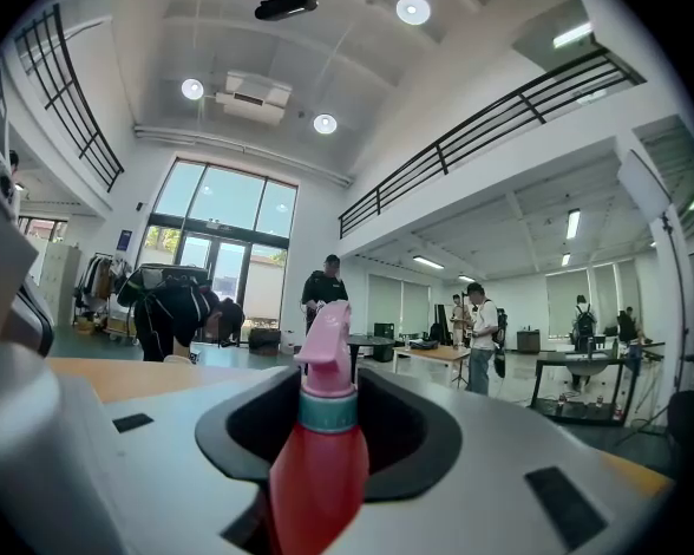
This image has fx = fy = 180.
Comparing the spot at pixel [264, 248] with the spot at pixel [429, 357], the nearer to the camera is the spot at pixel [429, 357].
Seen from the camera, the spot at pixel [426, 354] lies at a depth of 2.09 meters.
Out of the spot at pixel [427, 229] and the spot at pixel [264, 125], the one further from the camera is the spot at pixel [264, 125].
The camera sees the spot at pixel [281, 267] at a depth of 3.83 meters.
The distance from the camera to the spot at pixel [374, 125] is 3.41 meters.
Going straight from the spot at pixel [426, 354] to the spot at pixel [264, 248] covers 3.66 meters.
